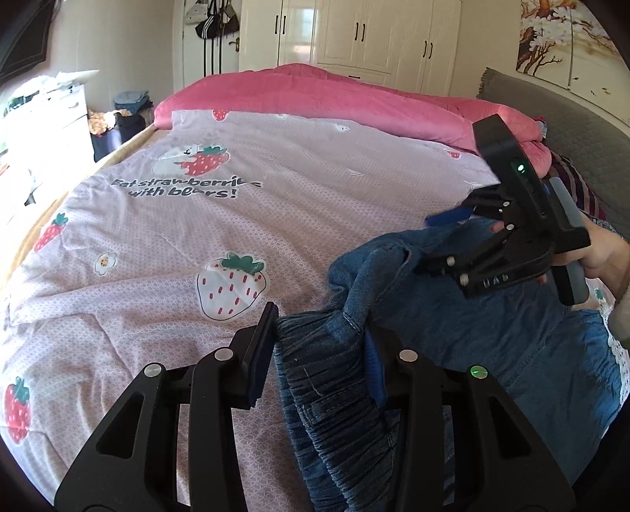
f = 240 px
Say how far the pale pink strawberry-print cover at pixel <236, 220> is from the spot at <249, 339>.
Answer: 7.2 inches
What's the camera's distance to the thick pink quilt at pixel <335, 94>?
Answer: Looks like 21.4 inches.
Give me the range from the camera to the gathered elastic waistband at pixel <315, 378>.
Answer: I'd estimate 3.7 inches.
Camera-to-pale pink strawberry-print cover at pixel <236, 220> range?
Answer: 9.7 inches or so.
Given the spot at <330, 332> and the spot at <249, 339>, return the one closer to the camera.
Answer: Should be the spot at <249, 339>.
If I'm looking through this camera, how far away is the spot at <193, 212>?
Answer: It's 9.9 inches away.
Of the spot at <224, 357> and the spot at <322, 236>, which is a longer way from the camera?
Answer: The spot at <322, 236> is farther.
